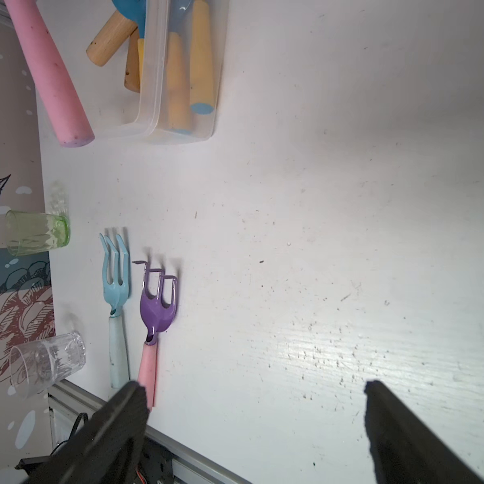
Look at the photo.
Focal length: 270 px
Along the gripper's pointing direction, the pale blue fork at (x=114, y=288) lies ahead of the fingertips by 11.0 in.
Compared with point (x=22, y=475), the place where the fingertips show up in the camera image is higher.
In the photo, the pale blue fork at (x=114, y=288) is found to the left of the gripper.
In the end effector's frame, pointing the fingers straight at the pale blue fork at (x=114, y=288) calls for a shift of 8.3 in left and 6.3 in down.
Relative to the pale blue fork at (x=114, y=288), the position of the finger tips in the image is lower.
